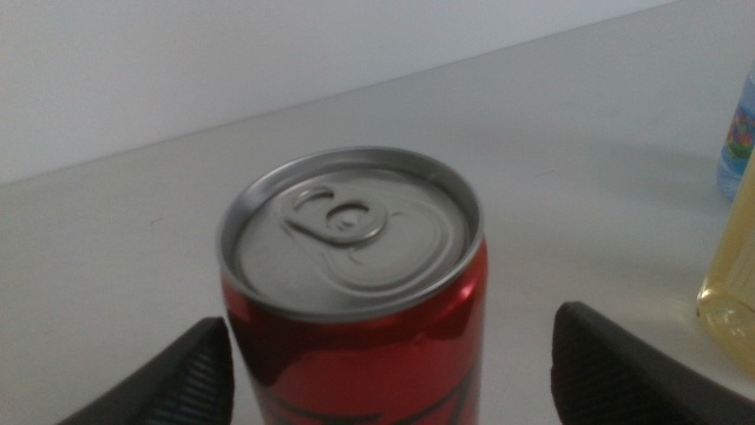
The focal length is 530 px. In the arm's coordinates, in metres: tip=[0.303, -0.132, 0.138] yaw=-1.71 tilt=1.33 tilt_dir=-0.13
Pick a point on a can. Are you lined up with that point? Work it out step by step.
Can: at (353, 294)
Where the gripper would land if lowered vertically: (395, 351)
Gap right in the picture ≈ -0.007 m
Gap up in the picture ≈ -0.009 m, ignoring height (the point only appears above the landing spot because of the viewpoint)
Picture right, in the arm's axes = (cos(yaw), sin(yaw)) = (cos(-1.71), sin(-1.71)) = (-0.139, -0.990)
Picture up, in the arm's axes = (-sin(yaw), cos(yaw)) = (0.990, -0.139)
Move = gap right × picture right + gap up × picture up = -0.007 × (-0.139, -0.990) + (-0.009) × (0.990, -0.139) = (-0.008, 0.008) m
Goal = tip + move = (0.303, -0.132) + (-0.008, 0.008) = (0.295, -0.124) m
Length of the move = √((-0.008)² + 0.008²) = 0.011 m
Lined up (within 0.02 m)? 0.011 < 0.02, so yes
